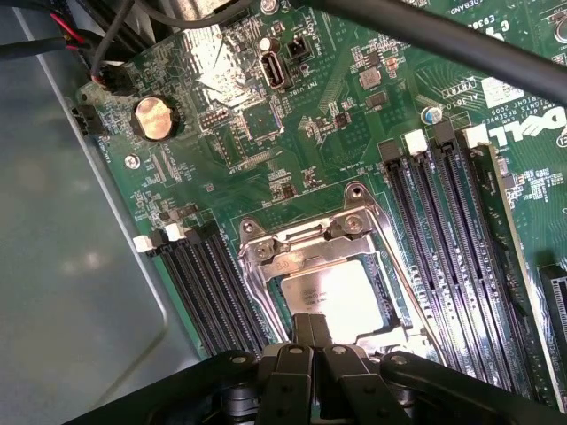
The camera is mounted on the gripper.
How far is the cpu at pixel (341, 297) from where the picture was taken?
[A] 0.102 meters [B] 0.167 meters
[B] 0.167 meters
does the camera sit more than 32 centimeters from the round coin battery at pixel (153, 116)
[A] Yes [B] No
[B] No
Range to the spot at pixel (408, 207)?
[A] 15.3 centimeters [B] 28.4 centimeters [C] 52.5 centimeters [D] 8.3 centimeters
[A] 15.3 centimeters
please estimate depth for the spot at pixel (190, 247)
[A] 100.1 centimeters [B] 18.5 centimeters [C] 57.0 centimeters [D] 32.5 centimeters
[B] 18.5 centimeters
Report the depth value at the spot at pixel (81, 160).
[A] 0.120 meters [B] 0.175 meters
[B] 0.175 meters
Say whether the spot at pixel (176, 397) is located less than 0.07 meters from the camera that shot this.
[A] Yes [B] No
[B] No
